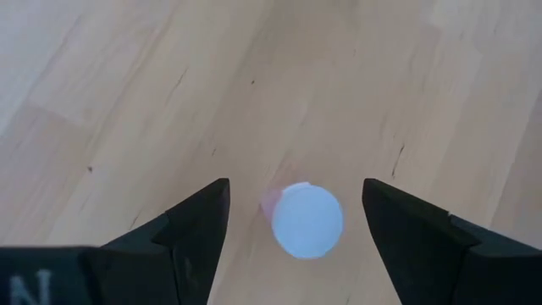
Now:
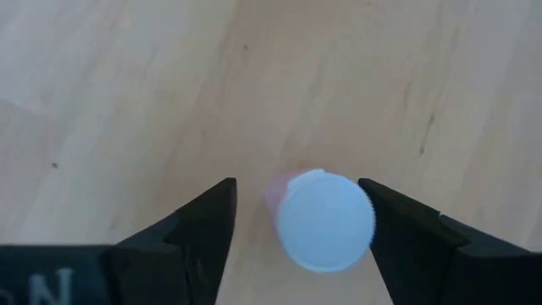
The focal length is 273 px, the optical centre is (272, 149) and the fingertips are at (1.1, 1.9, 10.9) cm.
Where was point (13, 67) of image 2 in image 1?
[65, 85]
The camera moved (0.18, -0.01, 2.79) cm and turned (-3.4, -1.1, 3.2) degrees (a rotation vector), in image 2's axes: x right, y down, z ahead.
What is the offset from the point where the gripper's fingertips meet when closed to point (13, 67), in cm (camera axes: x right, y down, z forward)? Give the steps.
In image 1: (65, 85)
Lens distortion: small
With the camera's turn undone = (65, 85) rotated by (3.4, 1.1, -3.2) degrees = (67, 80)
Disparity in x = 67 - 13 = 54 px
Pixels from centre = 67 - 272 = -205 px
Depth = (focal length · move right - pixels from centre · move ahead) / disparity = (273 · 0.18 - (-205) · 2.79) / 54 = (49.14 - (-571.95)) / 54 = 621.09 / 54 = 11.5 cm
Right of the camera = (x - centre x) · depth / focal length = (13 - 272) · 11.5 / 273 = -10.9 cm
Down from the camera = (y - centre y) · depth / focal length = (67 - 149) · 11.5 / 273 = -3.5 cm
From the fingertips = (right, down, depth) - fingertips = (-10.9, -3.5, 11.5) - (1.1, 1.9, 10.9) = (-12.0, -5.4, 0.6) cm
If I closed now, would that point be between the fingertips? no
